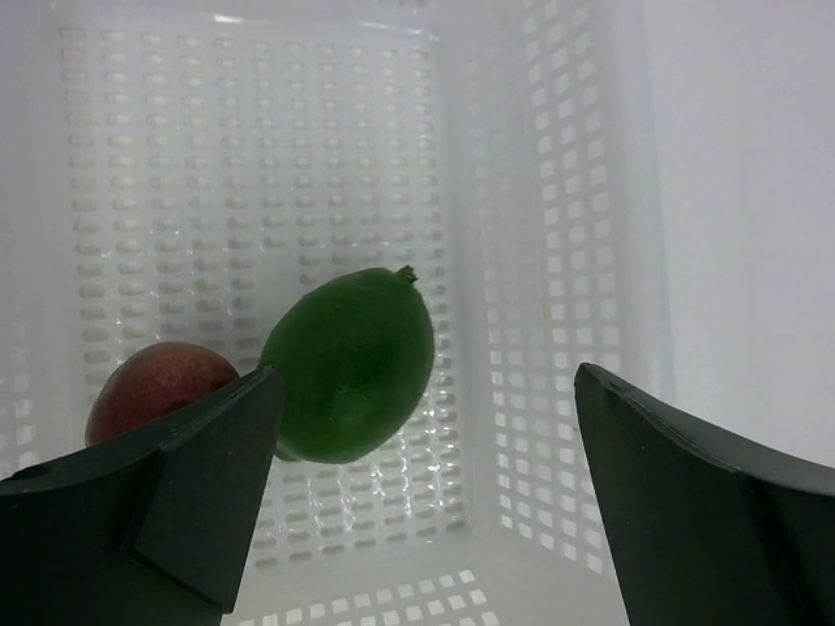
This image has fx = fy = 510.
1. With a left-right mirroring error, which side of the gripper would the dark maroon fruit located at column 157, row 393 show up on in the camera image, left or right?
1. right
2. left
1. right
2. In a mirrored copy of this image, which would be further left, the green fruit located at column 350, row 365 or the dark maroon fruit located at column 157, row 393?
1. the dark maroon fruit
2. the green fruit
2. the green fruit
